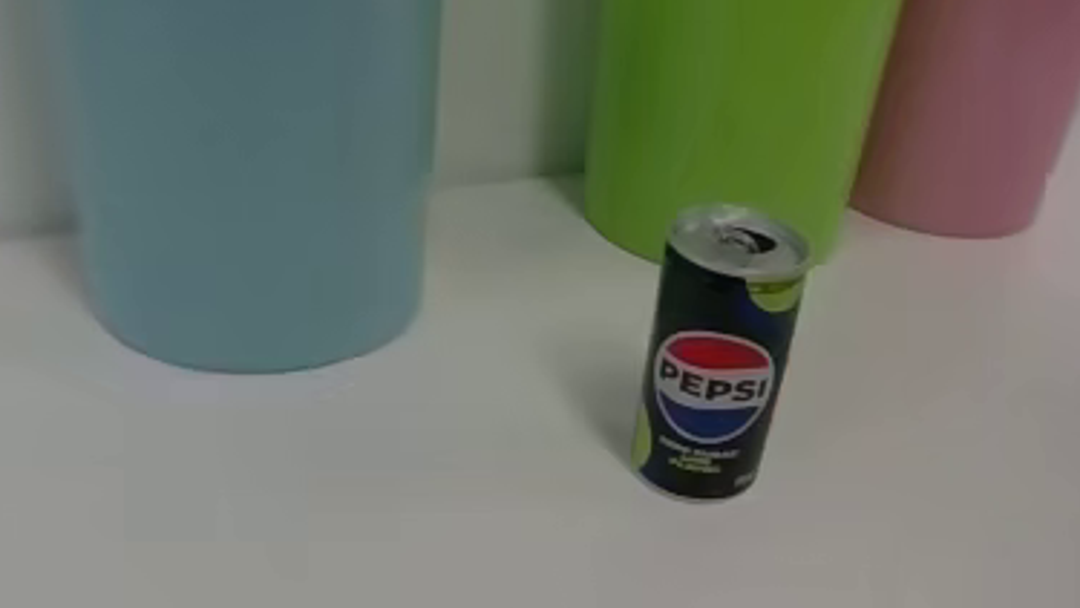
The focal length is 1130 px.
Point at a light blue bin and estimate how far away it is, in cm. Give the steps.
Location: (237, 47)
Edge pixels: (50, 54), (439, 54)
Span in pixels = 439 - 50 = 389 px
True span ~ 14.8 cm
Distance = focal length * true span / span in pixels = 1130 * 14.8 / 389 = 43.0 cm
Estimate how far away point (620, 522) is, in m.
0.427
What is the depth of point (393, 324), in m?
0.512
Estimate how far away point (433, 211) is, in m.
0.631
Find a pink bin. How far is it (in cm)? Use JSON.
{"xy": [1003, 15], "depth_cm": 61.8}
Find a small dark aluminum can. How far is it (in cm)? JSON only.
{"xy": [721, 352], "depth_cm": 40.4}
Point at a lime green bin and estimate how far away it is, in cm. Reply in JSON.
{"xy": [750, 15], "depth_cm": 53.2}
